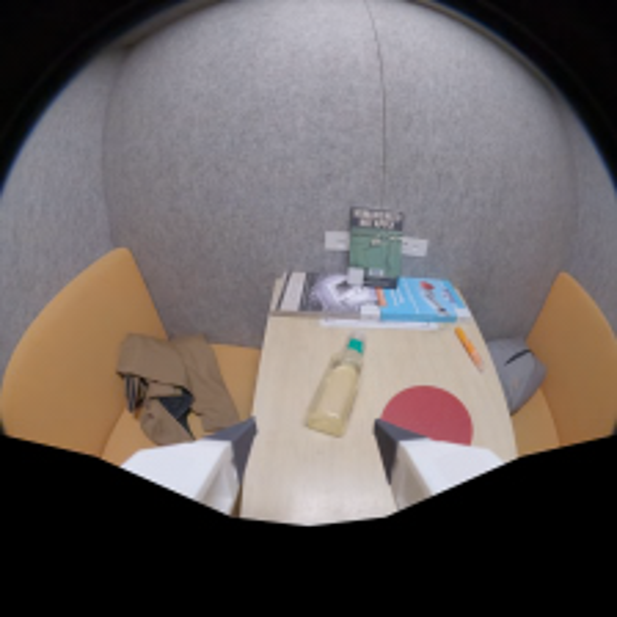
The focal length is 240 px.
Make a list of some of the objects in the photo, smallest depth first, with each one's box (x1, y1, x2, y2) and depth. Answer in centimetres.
bottle with green cap: [306, 333, 364, 438]; 33.7 cm
red round mat: [383, 386, 474, 446]; 35.6 cm
green book: [350, 207, 402, 289]; 58.1 cm
blue book: [377, 278, 468, 322]; 58.8 cm
brown jacket: [118, 333, 240, 446]; 60.8 cm
magazine: [273, 273, 468, 322]; 61.6 cm

